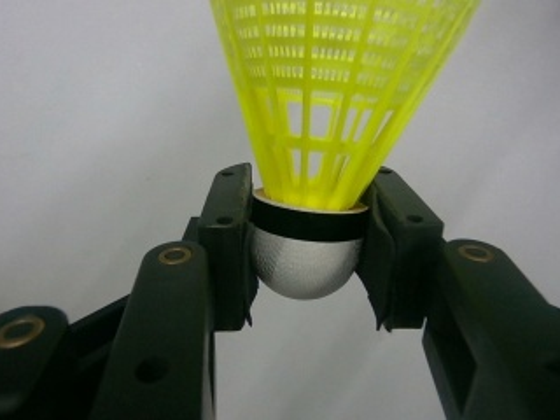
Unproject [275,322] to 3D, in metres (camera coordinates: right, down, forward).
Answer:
(-0.002, 0.056, 0.189)

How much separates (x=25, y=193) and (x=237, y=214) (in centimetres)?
16.2

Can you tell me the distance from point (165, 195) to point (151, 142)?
0.096ft

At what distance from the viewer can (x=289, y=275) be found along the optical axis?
91 mm

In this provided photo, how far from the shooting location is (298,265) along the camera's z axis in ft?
0.295

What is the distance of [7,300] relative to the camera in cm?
18.4

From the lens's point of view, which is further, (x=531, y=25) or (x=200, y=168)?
(x=531, y=25)

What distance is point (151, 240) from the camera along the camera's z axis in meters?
0.192

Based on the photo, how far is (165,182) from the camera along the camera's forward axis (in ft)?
0.644

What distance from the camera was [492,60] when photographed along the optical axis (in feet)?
0.706

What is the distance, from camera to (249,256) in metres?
0.091

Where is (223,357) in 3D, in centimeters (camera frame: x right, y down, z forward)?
(-2.8, 7.2, 18.5)

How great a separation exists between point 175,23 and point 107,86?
0.051 m

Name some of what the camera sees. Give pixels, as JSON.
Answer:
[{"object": "shuttlecock", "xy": [317, 165]}]

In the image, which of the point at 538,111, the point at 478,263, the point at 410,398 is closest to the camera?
the point at 478,263

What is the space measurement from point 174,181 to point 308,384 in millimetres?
122

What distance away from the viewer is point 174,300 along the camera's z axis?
6.4 centimetres

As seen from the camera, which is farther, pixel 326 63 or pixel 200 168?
pixel 200 168
